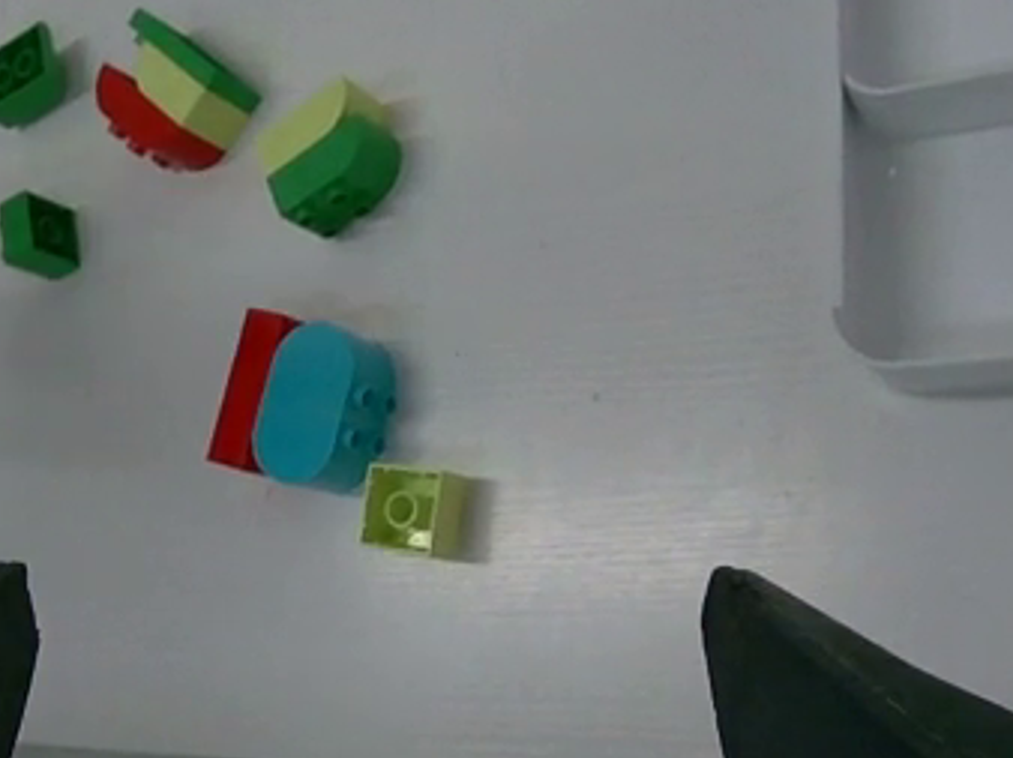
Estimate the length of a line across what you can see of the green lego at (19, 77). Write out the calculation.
True size ≈ 3.8 cm
Opposite edges: (1, 49), (43, 115)
Size in the image = √((43 - 1)² + (115 - 49)²) = 78 px
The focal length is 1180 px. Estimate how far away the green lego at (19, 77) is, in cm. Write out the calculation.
Depth = focal length × true size / size in the image = 1180 × 3.8 / 78 = 57.5 cm
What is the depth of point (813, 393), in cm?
38.3
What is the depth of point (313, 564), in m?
0.47
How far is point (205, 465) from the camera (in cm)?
50.6
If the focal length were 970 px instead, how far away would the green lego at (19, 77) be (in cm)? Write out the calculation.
Depth = focal length × true size / size in the image = 970 × 3.8 / 78 = 47.3 cm
